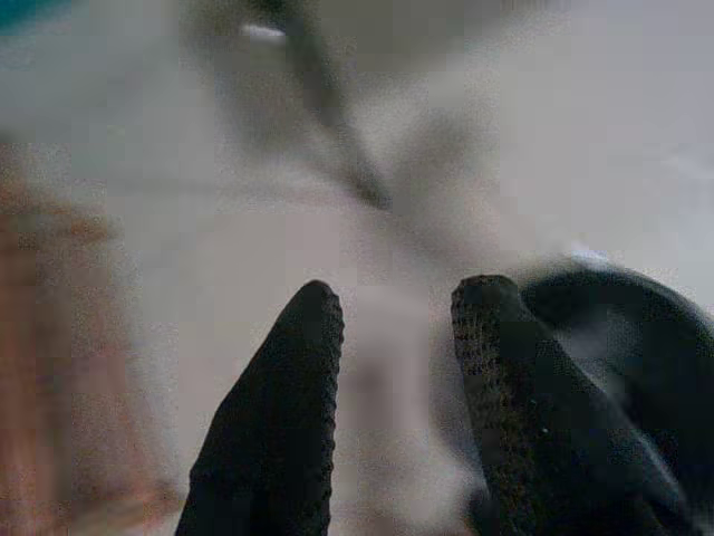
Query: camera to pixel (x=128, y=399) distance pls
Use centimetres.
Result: roughly 81 cm
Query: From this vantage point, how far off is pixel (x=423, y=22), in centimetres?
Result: roughly 90 cm
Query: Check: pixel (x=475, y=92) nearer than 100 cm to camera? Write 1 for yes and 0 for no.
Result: 1
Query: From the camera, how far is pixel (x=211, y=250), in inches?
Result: roughly 33 in
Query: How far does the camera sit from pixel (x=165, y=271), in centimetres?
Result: roughly 85 cm
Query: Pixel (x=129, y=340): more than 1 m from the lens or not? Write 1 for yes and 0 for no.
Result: 0
